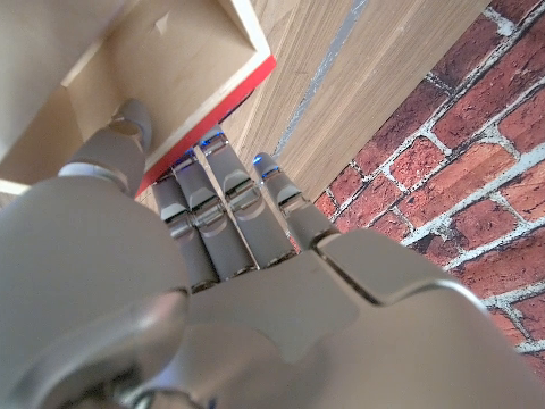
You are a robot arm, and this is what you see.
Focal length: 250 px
> Tell me if the drawer at pixel (182, 67) is beyond 11 inches from the camera. Reply YES or NO.
NO.
> need distance the spot at pixel (531, 147) to the spot at pixel (330, 282)
Report lengths in inches.
Approximately 18.6 inches.
> What depth does the camera see the spot at pixel (471, 274) at (inches)?
Approximately 18.8 inches.
> Does the spot at pixel (531, 147) appear closer to the camera than the spot at pixel (403, 138) in this picture? Reply YES or NO.
YES.
> Are the camera and the spot at pixel (330, 282) separated by more than 2 inches? Reply YES or NO.
YES.
